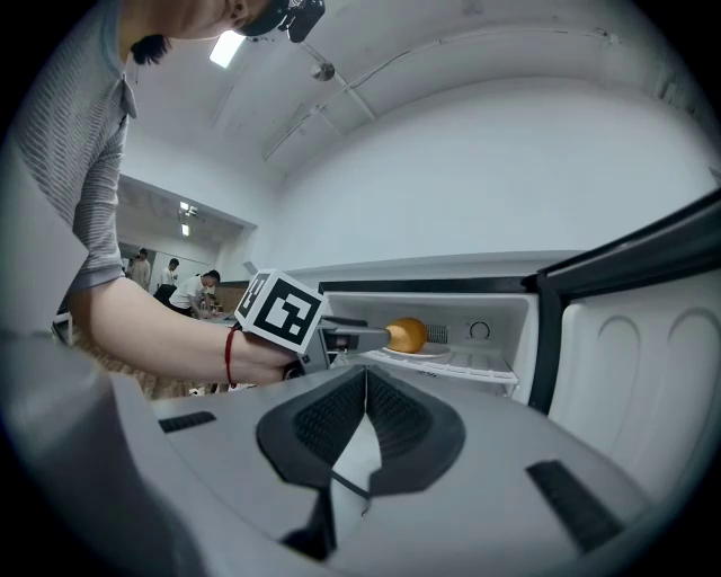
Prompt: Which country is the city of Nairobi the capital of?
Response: Nairobi is the capital of Kenya.

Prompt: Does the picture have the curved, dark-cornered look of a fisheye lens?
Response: Yes, the view is strongly curved and the corners are black.

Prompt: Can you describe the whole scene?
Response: A person in a grey striped top is reaching toward an open white fridge with a gripper device that has a black-and-white marker cube on it. A second gripper with dark jaws fills the foreground. Other people can be seen in the background of a white-walled room.

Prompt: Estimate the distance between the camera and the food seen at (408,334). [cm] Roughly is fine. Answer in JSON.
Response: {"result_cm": 30}

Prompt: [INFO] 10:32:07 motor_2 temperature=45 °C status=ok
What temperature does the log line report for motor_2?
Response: The log line reports 45 °C for motor_2.

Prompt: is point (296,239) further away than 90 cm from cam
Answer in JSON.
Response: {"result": true}

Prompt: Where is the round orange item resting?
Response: It is on a plate on the shelf inside the open fridge.

